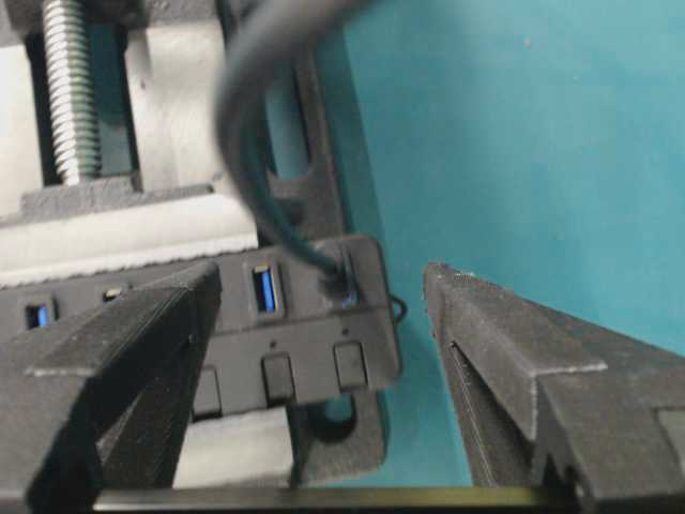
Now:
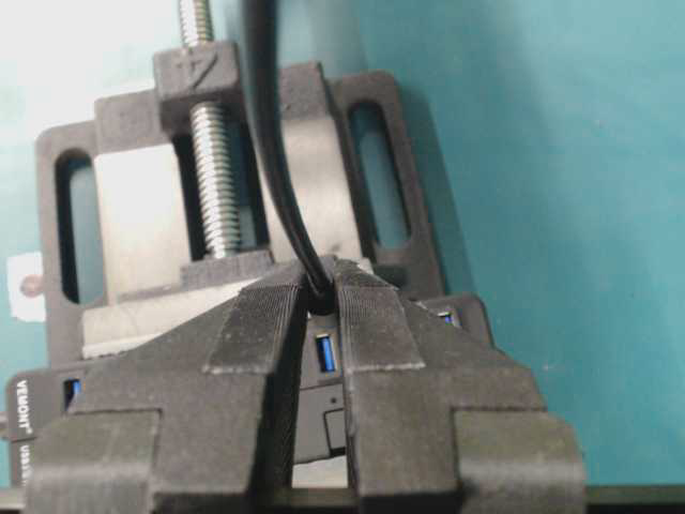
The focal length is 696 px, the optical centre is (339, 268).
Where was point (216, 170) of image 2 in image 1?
[71, 77]
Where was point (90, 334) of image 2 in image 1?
out of view
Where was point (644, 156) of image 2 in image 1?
[577, 83]
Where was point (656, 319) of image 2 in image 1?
[578, 265]
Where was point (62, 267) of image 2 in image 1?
out of view
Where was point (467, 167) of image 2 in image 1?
[379, 88]
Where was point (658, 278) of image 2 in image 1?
[583, 221]
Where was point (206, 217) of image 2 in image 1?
[57, 134]
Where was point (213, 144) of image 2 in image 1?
[68, 45]
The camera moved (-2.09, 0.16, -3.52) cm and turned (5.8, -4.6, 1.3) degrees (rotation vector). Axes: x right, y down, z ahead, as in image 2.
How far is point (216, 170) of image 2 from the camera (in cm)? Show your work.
In image 1: (71, 77)
Lens distortion: small
Without the rotation = (71, 77) rotated by (-5.8, 4.6, -1.3) degrees = (135, 160)
Parallax in x = 135 − 216 = -81 px
Pixels from centre = 135 − 339 = -204 px
Depth = (focal length × move right − pixels from centre × move ahead) / parallax = (696 × (-2.09) − (-204) × (-3.52)) / (-81) = (-1454.64 − 718.08) / (-81) = -2172.72 / (-81) = 26.8 cm
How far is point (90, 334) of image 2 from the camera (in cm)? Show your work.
In image 1: out of view, so can't triangulate
Depth ≈ 23.6 cm
